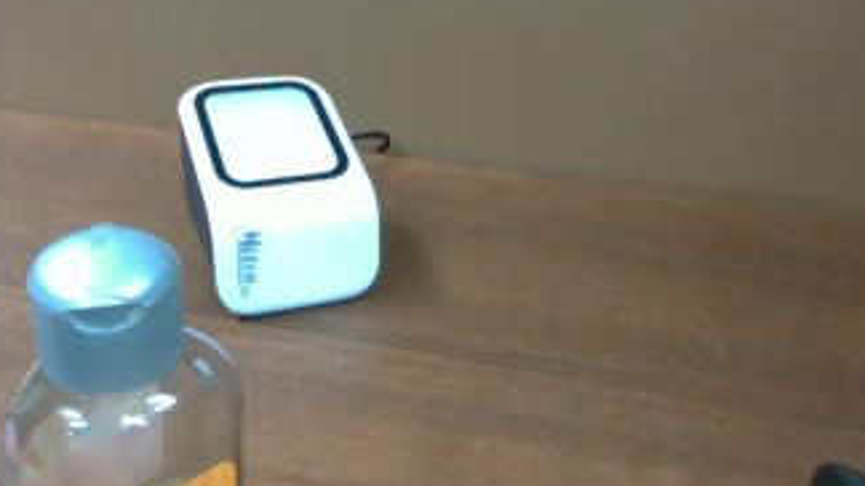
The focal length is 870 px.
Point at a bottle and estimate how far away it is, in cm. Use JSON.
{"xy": [118, 484], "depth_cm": 18.7}
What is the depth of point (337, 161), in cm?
47.1
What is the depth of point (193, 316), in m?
0.450
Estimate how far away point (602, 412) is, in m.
0.396
